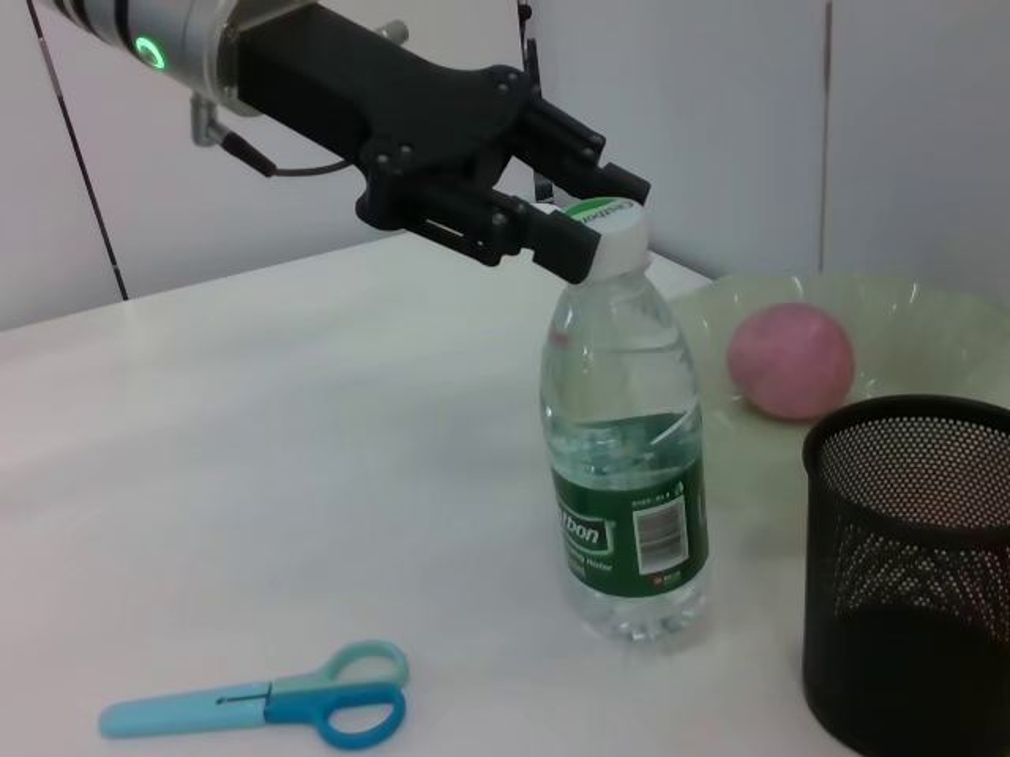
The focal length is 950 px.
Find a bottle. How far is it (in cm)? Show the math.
Location: (619, 382)
Edge pixels: (545, 431), (699, 410)
Size in pixels = √((699 - 545)² + (431 - 410)²) = 155 px
Physical size ≈ 5.9 cm
Depth = focal length × physical size / size in pixels = 950 × 5.9 / 155 = 36.2 cm
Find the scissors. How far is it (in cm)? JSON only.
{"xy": [303, 701], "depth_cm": 38.0}
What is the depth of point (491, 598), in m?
0.434
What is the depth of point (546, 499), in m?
0.500
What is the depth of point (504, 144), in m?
0.363
